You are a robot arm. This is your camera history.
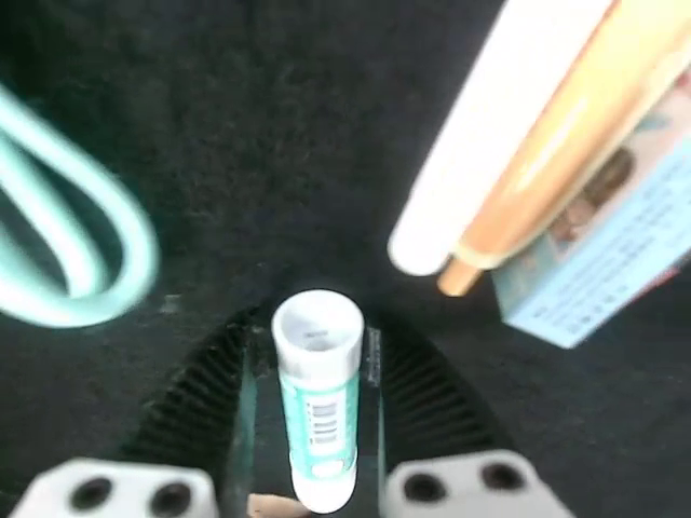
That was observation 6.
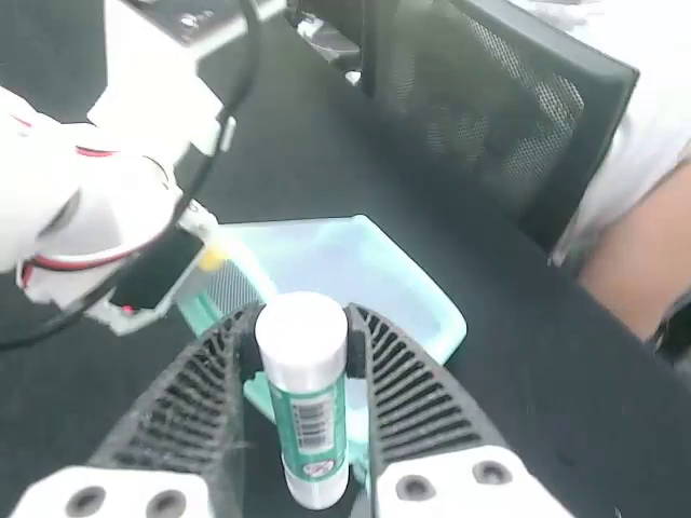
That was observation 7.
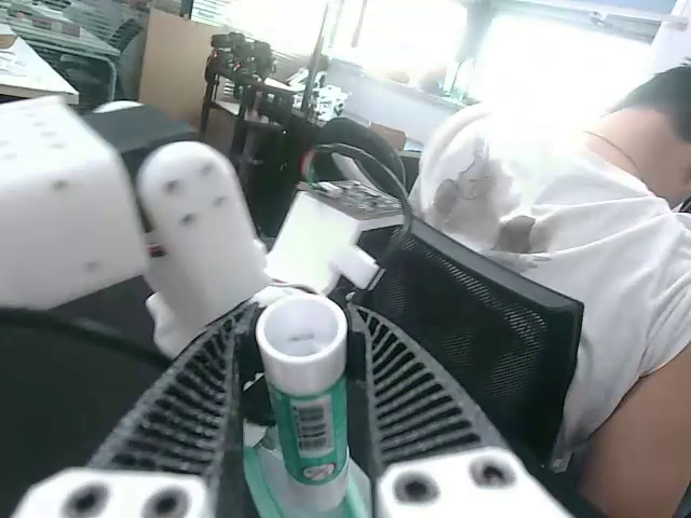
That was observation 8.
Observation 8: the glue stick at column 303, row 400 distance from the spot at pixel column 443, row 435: 5cm
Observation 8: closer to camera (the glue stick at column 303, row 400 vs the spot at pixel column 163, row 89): The glue stick at column 303, row 400
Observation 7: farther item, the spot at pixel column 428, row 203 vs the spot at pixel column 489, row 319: The spot at pixel column 428, row 203
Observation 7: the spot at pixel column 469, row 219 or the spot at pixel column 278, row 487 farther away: The spot at pixel column 469, row 219
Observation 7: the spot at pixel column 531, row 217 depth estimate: 46cm
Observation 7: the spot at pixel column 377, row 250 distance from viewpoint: 39cm
